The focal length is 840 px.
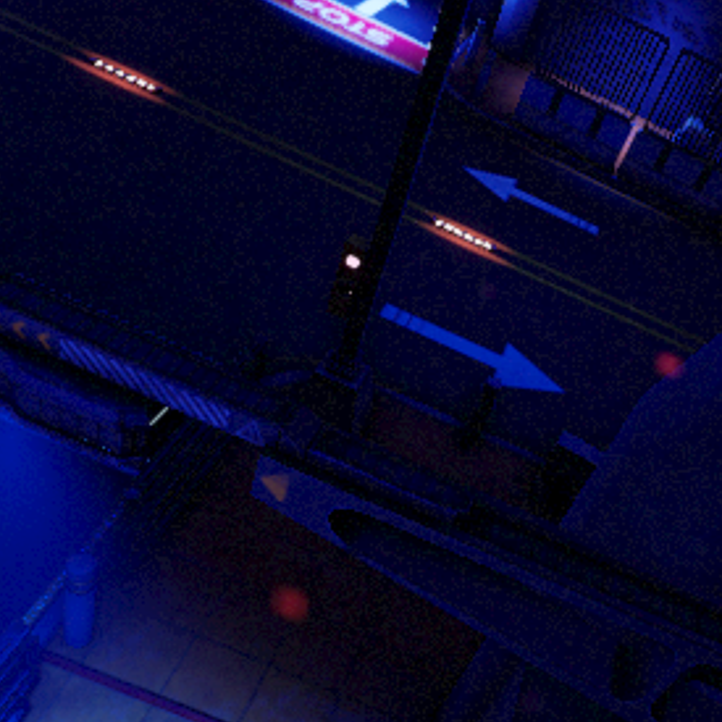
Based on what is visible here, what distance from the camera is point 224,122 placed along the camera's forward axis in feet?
51.3

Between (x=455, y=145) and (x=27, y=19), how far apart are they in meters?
7.71

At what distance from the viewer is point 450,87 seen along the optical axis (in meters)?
19.4

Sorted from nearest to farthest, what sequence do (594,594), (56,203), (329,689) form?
1. (594,594)
2. (329,689)
3. (56,203)

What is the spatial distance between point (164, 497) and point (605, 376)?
7.47 metres

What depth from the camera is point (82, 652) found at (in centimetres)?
738

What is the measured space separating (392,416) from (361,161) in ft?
22.4

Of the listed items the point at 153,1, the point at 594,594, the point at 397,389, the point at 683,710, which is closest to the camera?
the point at 594,594

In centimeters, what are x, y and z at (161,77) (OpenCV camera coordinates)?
(-326, -478, 1619)

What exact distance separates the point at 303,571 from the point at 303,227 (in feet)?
22.0

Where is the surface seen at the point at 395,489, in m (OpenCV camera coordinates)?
(0.08, 0.28, 1.77)

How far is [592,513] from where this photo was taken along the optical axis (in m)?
4.87

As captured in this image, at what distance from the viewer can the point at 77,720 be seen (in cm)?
691

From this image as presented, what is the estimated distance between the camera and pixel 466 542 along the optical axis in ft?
5.70

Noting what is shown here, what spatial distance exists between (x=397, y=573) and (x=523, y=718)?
3.34 metres

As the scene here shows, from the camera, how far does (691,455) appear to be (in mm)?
3994

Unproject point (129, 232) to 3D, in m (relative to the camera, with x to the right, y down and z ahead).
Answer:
(-3.00, -1.64, 12.48)

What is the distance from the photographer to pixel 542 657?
1.85 metres

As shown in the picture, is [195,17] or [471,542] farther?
[195,17]

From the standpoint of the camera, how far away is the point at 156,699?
23.5 ft

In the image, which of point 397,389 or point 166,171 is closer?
point 397,389

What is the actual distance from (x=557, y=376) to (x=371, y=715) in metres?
6.61

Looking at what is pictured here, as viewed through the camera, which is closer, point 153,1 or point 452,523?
point 452,523
